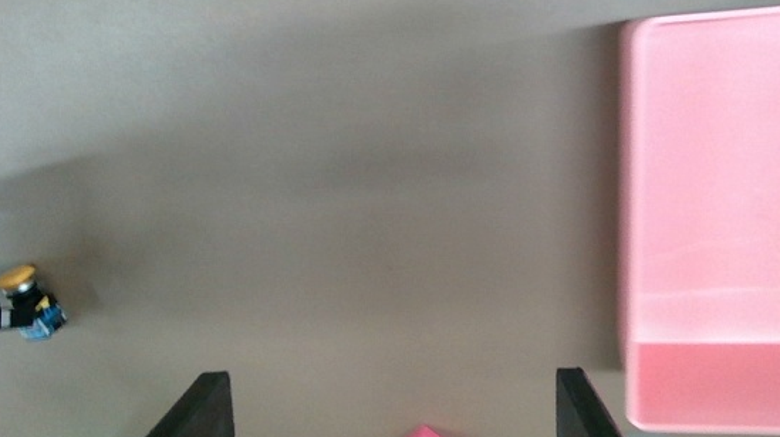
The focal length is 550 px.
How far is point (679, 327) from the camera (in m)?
0.517
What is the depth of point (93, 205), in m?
0.575
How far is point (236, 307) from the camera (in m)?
0.593
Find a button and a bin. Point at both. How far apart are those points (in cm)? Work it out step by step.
Button: pixel (23, 302), depth ≈ 57.7 cm
Bin: pixel (753, 217), depth ≈ 47.0 cm
Offset in the image plane ≈ 71.7 cm
Depth offset = 57.7 - 47.0 = 10.7 cm
Straight-line distance = sqrt(offset in the image plane^2 + depth offset^2) = sqrt(71.7^2 + 10.7^2) = 72.5 cm
